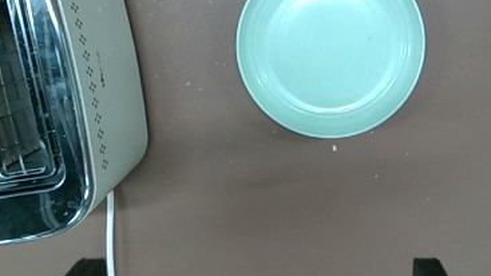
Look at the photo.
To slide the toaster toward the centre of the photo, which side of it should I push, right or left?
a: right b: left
b
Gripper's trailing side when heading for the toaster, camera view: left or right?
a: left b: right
b
